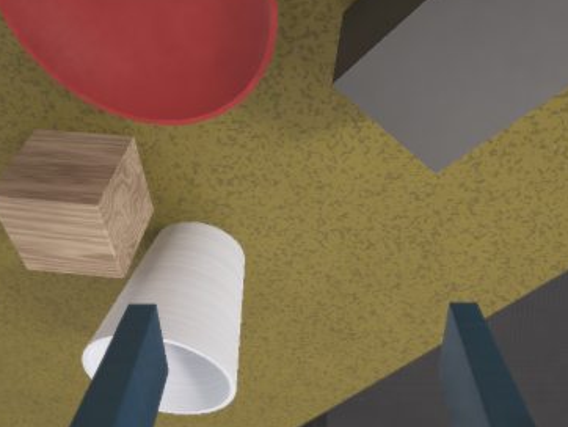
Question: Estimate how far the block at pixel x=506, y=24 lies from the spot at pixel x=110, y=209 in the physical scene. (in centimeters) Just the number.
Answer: 21.0

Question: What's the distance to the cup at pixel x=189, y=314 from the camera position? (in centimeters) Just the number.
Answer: 31.2

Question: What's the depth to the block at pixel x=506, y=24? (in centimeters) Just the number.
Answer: 18.9

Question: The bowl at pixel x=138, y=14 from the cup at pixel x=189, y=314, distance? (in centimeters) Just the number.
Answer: 15.4

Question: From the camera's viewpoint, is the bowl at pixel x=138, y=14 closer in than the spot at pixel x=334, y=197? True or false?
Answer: true

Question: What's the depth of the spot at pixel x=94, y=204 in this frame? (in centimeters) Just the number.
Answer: 28.7

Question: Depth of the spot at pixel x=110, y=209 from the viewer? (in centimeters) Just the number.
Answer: 30.3

